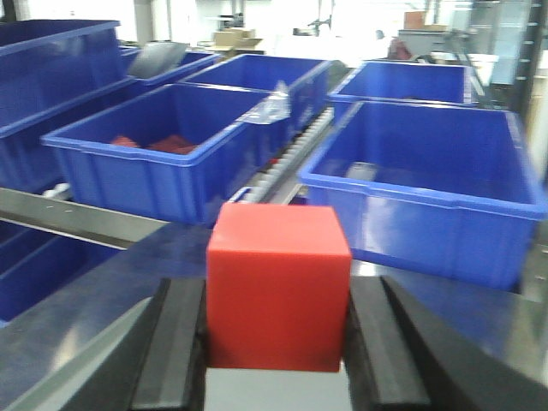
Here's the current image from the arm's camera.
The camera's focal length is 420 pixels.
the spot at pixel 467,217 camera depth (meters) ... 0.60
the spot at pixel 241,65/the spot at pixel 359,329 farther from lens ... spot at pixel 241,65
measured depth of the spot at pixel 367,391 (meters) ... 0.08
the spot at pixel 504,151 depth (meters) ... 0.87
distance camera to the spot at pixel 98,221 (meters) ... 0.90
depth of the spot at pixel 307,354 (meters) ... 0.11
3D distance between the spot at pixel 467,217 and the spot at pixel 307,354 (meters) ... 0.56
